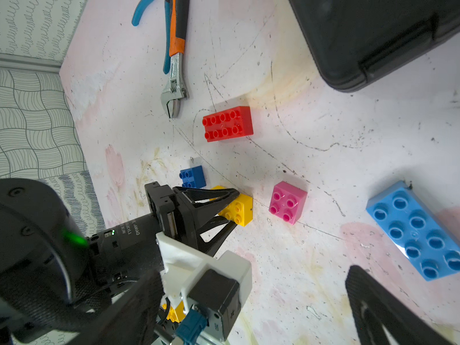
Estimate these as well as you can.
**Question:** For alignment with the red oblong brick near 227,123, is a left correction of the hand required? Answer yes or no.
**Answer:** yes

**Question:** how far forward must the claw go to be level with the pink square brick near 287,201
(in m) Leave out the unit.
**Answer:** 0.102

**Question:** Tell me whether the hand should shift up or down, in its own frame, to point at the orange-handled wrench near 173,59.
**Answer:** up

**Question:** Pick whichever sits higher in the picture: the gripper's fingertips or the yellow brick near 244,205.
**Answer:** the yellow brick near 244,205

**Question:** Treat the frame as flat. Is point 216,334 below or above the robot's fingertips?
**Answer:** below

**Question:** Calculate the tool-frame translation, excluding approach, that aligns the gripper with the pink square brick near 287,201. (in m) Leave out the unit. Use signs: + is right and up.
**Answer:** (0.035, -0.029)

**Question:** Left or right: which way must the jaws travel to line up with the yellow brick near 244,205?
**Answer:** left

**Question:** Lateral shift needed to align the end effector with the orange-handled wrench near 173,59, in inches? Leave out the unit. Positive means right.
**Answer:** -4.5

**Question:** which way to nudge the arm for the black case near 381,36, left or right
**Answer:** right

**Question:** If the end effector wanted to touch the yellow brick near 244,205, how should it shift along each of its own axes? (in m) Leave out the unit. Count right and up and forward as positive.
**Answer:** (-0.011, -0.059, 0.135)

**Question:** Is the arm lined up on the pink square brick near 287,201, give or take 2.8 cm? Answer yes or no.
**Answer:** no

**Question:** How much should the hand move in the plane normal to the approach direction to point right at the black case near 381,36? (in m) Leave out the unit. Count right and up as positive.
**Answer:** (0.065, 0.100)

